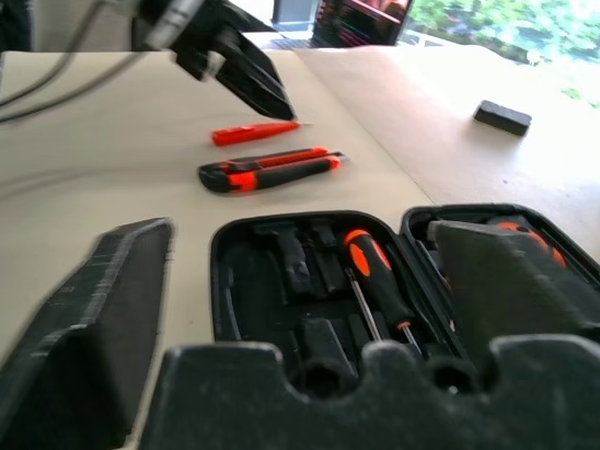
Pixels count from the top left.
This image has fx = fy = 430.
Less than 0.8m from the camera: is that where the point at (206, 147) is? True or false?
True
Would you say the point at (288, 186) is behind the point at (483, 177), depth-wise, from the camera's view? True or false?
False
between the point at (366, 287) and the point at (581, 206) which is further from camera
The point at (581, 206)
Which one's nearer, the point at (411, 225) or the point at (90, 310)?
The point at (90, 310)
Tell me the distance between the point at (90, 310) and the point at (483, 177).
Approximately 0.459m
